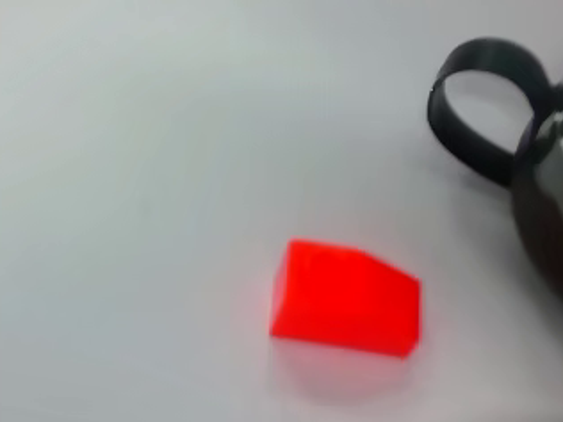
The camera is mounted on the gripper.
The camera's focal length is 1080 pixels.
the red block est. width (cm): 3.2
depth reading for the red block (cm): 23.1
